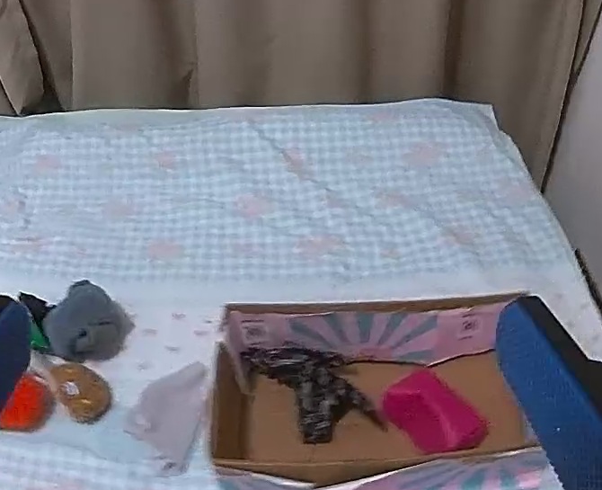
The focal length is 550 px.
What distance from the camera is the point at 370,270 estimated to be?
2.295ft

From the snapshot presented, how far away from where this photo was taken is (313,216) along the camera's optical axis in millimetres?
762

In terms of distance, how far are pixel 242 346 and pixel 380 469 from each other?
20.3cm

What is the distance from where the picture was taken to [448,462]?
424 mm

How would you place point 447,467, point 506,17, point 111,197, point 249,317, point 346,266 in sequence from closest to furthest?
1. point 447,467
2. point 249,317
3. point 346,266
4. point 111,197
5. point 506,17

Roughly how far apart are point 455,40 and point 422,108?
19.9 cm

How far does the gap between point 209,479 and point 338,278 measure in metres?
0.297

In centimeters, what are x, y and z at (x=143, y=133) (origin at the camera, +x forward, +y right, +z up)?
(84.2, -25.1, 17.4)

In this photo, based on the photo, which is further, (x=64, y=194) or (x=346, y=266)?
(x=64, y=194)

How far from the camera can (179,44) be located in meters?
0.987

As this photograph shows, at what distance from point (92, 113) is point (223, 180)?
306mm

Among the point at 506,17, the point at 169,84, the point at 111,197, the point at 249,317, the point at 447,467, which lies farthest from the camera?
the point at 169,84

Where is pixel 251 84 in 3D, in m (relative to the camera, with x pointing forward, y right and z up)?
(1.016, -0.094, 0.303)

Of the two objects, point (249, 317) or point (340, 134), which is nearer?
point (249, 317)

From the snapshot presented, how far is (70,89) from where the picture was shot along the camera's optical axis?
1015mm

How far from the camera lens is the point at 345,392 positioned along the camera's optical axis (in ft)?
1.761

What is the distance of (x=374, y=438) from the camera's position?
1.752 ft

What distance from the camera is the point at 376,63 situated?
3.194 ft

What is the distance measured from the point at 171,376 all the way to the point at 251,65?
0.619 m

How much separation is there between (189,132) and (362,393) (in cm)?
49.2

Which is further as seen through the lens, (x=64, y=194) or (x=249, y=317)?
(x=64, y=194)

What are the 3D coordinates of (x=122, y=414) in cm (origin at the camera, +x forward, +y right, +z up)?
(55.6, -18.6, -18.9)

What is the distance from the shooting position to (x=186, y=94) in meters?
1.075
